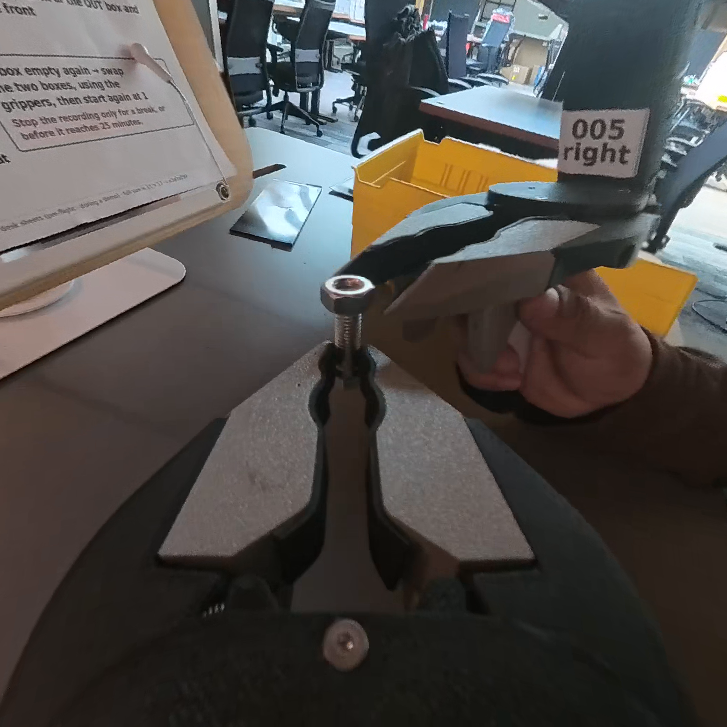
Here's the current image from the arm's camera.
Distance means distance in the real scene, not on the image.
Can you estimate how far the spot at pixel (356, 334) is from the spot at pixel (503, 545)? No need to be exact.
About 9 cm.
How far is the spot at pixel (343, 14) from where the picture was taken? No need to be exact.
About 436 cm.
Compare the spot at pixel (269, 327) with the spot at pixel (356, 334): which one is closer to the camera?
The spot at pixel (356, 334).
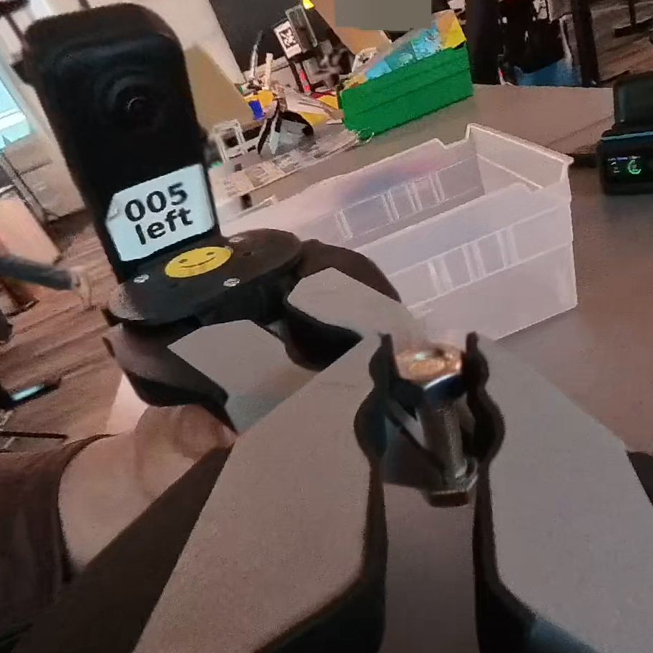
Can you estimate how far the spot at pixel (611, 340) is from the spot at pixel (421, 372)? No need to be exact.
About 26 cm.
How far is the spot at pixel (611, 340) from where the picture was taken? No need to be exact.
About 34 cm.
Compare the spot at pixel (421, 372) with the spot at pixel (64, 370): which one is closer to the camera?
The spot at pixel (421, 372).
